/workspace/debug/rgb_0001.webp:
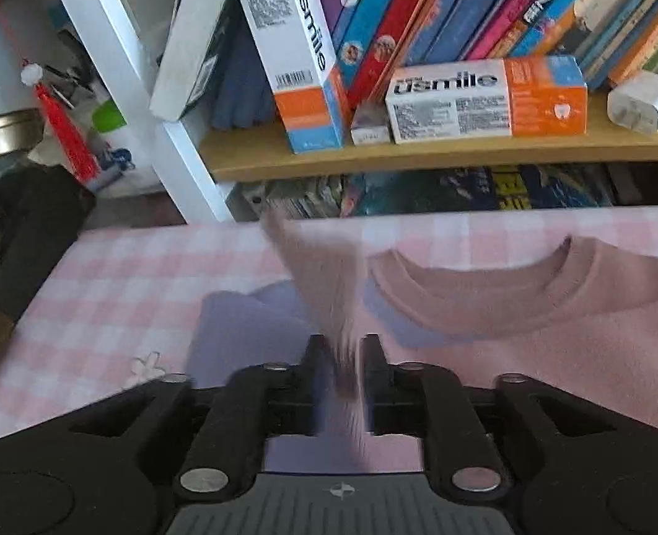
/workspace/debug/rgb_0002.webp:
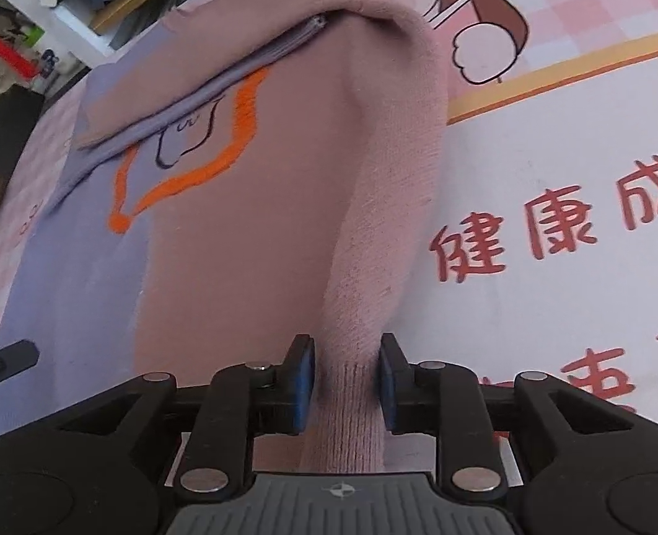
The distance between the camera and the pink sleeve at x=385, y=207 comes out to 16.0 centimetres.
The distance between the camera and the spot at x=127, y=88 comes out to 36.3 centimetres.
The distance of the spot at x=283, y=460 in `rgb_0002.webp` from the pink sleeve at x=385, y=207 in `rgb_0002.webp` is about 9.4 centimetres.
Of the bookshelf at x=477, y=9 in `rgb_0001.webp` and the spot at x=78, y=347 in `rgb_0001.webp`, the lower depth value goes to the bookshelf at x=477, y=9 in `rgb_0001.webp`.
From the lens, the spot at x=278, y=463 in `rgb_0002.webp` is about 14.7 centimetres away.
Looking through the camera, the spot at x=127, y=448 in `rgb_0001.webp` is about 6.3 centimetres away.
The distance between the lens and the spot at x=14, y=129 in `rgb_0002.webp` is 60.1 centimetres.
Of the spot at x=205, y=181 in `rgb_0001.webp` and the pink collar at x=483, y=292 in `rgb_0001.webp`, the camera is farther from the spot at x=205, y=181 in `rgb_0001.webp`.
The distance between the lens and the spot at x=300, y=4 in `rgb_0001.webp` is 27.7 centimetres.
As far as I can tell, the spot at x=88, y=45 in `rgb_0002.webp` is 52.0 centimetres from the camera.
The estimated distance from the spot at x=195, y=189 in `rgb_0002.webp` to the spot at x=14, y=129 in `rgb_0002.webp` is 58.1 centimetres.
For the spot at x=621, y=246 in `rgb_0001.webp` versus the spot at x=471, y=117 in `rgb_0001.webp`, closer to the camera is the spot at x=621, y=246 in `rgb_0001.webp`.
